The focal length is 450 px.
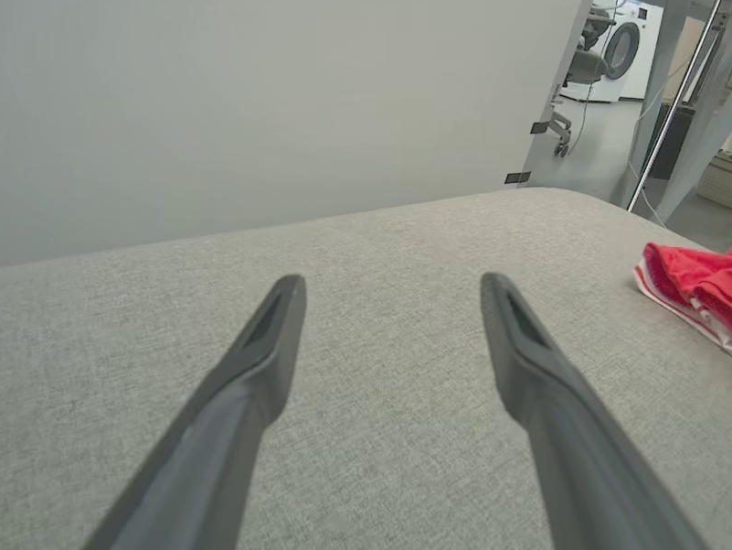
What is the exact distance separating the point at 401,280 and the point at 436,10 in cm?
41.8

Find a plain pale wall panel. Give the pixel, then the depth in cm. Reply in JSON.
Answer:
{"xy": [157, 82], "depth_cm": 44.4}

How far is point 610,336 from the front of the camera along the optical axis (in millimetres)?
285

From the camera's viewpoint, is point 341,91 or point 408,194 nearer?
point 341,91

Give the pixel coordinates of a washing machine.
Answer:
(619, 48)

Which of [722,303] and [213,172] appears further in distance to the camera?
[213,172]

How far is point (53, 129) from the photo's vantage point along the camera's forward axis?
42.3cm

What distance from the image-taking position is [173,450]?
65mm

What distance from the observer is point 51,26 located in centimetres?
37.9

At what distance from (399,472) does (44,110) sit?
1.497 feet

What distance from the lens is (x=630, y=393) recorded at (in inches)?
9.58

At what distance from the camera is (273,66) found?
48.9 cm

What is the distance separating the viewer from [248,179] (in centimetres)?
54.9

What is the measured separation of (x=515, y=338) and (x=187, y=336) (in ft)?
0.626

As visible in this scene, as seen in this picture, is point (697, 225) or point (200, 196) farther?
point (697, 225)

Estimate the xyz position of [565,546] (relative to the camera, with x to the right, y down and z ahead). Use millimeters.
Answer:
(28, 38, 62)

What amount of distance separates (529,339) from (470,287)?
0.745 ft

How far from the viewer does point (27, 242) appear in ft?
1.532

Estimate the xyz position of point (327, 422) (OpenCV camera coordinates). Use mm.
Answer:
(-17, 64, 197)
